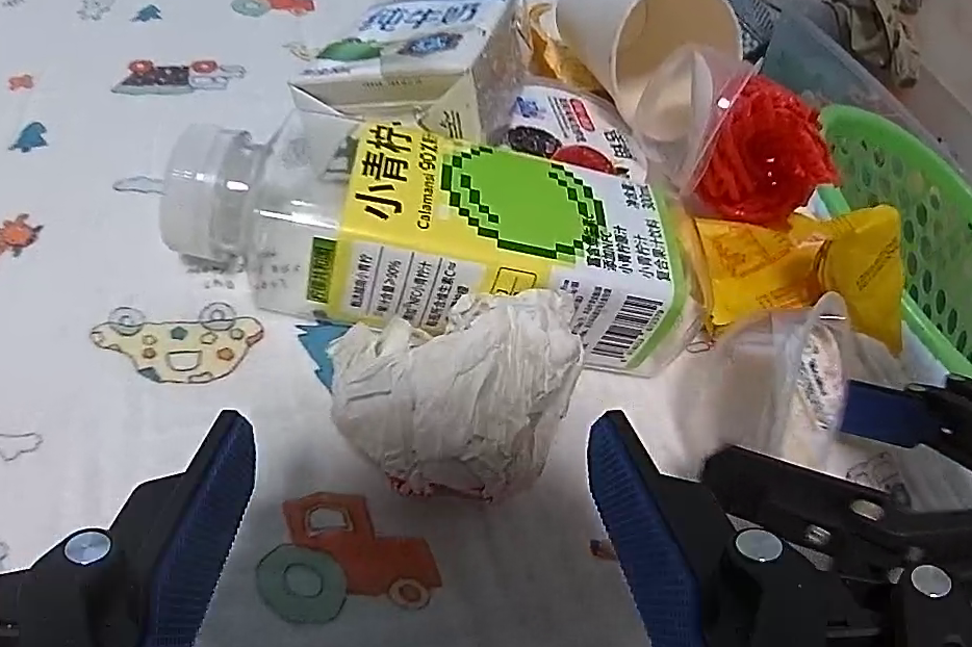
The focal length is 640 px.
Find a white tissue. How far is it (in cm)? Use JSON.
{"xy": [461, 413], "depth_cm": 13.3}
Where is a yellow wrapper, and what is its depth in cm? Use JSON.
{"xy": [757, 267], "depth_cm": 21.5}
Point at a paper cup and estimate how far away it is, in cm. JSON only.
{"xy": [623, 23], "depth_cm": 23.4}
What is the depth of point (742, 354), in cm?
16.5
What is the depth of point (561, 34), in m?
0.30
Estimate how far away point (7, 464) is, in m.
0.14
